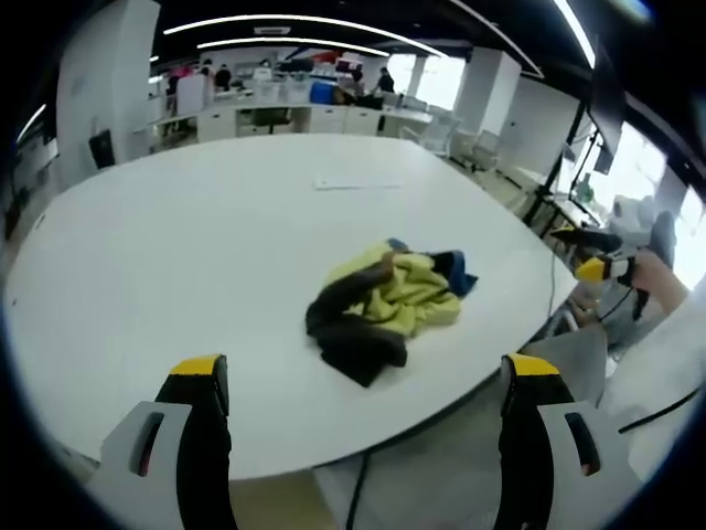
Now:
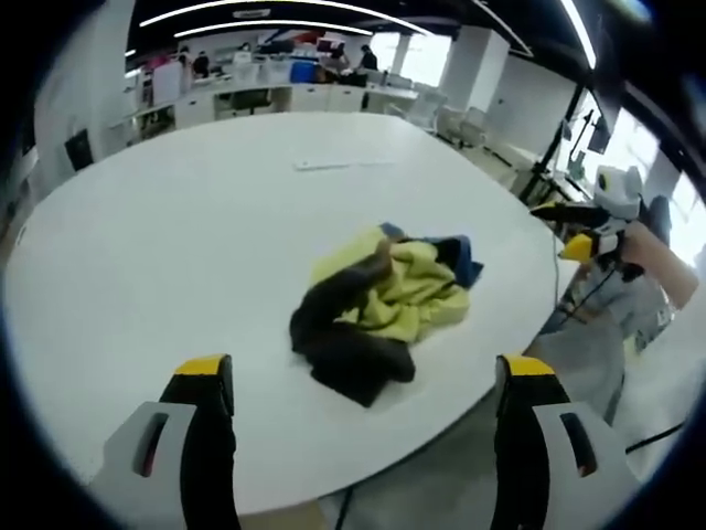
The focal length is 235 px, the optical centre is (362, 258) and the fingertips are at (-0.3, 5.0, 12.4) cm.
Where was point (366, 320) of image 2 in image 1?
[370, 315]
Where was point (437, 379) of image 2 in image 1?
[429, 369]
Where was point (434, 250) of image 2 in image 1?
[431, 261]
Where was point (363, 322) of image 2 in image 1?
[367, 316]
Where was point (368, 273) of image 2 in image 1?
[373, 276]
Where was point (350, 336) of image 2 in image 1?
[355, 326]
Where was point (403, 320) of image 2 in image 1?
[401, 317]
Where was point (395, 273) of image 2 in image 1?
[396, 277]
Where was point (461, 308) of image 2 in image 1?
[453, 312]
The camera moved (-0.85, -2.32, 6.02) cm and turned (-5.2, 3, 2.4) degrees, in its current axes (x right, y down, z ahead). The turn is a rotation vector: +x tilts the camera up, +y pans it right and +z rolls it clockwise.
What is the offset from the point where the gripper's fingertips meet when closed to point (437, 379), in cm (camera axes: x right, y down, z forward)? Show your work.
In image 1: (429, 369)
Lens distortion: too large to triangulate
Estimated depth ~ 25.2 cm
Right of the camera ~ 9.3 cm
Down from the camera ~ 14.9 cm
Offset = (right, down, depth) - fingertips = (9.3, 14.9, 25.2) - (-0.3, 5.0, 12.4) = (9.6, 9.9, 12.8) cm
Between the fingers? no
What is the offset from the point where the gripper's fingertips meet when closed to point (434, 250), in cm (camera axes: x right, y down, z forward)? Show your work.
In image 1: (431, 261)
Lens distortion: small
With the camera's turn undone = (431, 261) rotated by (5.2, -3, -2.4) degrees = (418, 237)
Disparity in x = 418 - 434 = -16 px
Pixels from centre = 418 - 362 = 56 px
Depth = (focal length * move right - pixels from centre * move ahead) / disparity = (235 * (-0.85) - 56 * 6.02) / (-16) = (-199.75 - 337.12) / (-16) = -536.87 / (-16) = 33.6 cm
Right of the camera ~ 10.6 cm
Down from the camera ~ -1.3 cm
Offset = (right, down, depth) - fingertips = (10.6, -1.3, 33.6) - (-0.3, 5.0, 12.4) = (10.9, -6.3, 21.2) cm
Between the fingers? no
